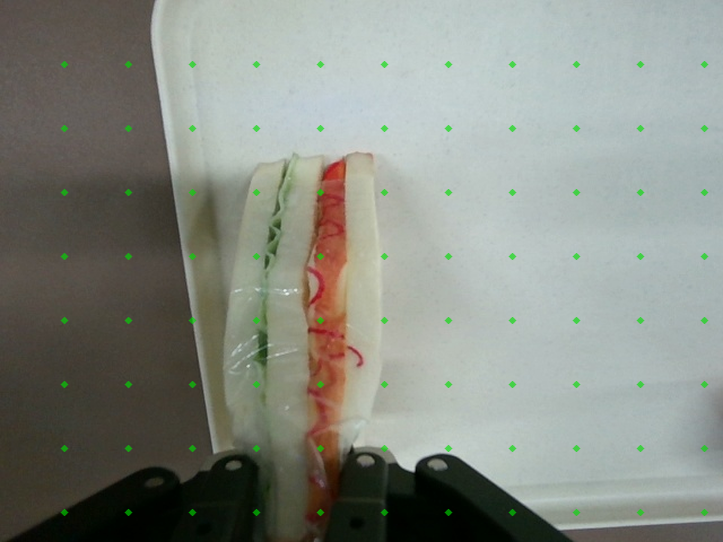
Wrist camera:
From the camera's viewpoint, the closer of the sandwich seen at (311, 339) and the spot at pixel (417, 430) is the sandwich seen at (311, 339).
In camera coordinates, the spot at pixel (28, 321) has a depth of 0.199 meters.
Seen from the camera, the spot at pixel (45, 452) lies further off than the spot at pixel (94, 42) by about 0.048 meters.
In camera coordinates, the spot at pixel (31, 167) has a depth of 0.182 meters.
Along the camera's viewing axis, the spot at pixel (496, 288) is 0.200 meters out.
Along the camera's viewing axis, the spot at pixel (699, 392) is 0.219 meters out.
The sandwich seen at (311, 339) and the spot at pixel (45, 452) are 0.182 meters apart.
